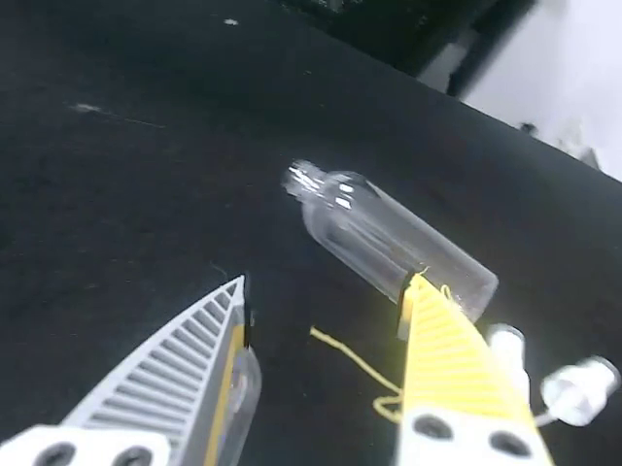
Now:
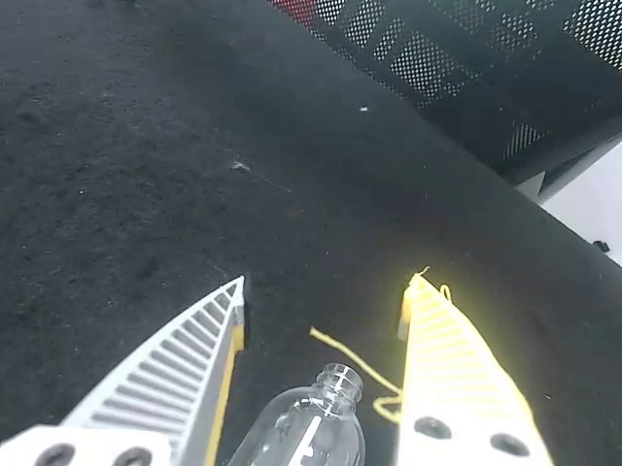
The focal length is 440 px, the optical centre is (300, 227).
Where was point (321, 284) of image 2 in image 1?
[205, 217]
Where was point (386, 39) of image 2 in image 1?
out of view
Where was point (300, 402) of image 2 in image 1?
hidden
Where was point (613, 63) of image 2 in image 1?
out of view
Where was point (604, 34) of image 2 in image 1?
out of view
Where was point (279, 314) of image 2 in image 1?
[160, 255]
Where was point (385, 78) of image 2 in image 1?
out of view
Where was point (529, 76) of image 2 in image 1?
out of view
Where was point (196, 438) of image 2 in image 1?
on the gripper
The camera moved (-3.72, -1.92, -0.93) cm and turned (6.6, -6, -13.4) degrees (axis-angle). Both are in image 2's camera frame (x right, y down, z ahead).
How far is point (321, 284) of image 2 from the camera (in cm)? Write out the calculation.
Match in image 1: (205, 217)
Lens distortion: small
Without the rotation = (205, 217) rotated by (-6.6, 6, 13.4) degrees = (251, 251)
Shift in x = 251 - 321 = -70 px
Pixels from centre = 251 - 300 = -49 px
Depth = (focal length · move right - pixels from centre · move ahead) / shift = (440 · (-3.72) - (-49) · (-0.93)) / (-70) = (-1636.8 - 45.57) / (-70) = -1682.37 / (-70) = 24.0 cm
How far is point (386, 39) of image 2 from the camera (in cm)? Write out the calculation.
Match in image 1: out of view, so can't triangulate
Estimated depth ≈ 45.2 cm
